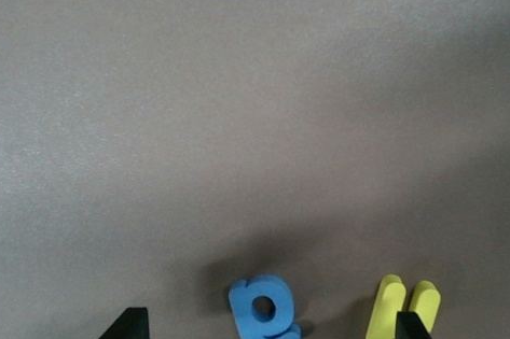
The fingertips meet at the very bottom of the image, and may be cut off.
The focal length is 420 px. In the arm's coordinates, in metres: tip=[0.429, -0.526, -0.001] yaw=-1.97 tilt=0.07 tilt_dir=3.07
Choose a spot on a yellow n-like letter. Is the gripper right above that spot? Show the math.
Yellow n-like letter: at (385, 318)
Where the gripper would land: (272, 331)
Offset right in the image ≈ 0.044 m
Offset up in the image ≈ 0.003 m
Image right, in the arm's axes = (cos(yaw), sin(yaw)) = (cos(-1.97), sin(-1.97)) = (-0.389, -0.921)
Image up, in the arm's axes = (-sin(yaw), cos(yaw)) = (0.921, -0.389)
Move = offset right · image right + offset up · image up = 0.044 · (-0.389, -0.921) + 0.003 · (0.921, -0.389) = (-0.014, -0.042) m
New position = tip + move = (0.429, -0.526) + (-0.014, -0.042) = (0.415, -0.568) m
Length of the move = √((-0.014)² + (-0.042)²) = 0.044 m
Lined up (within 0.02 m)? 0.044 ≥ 0.02, so no
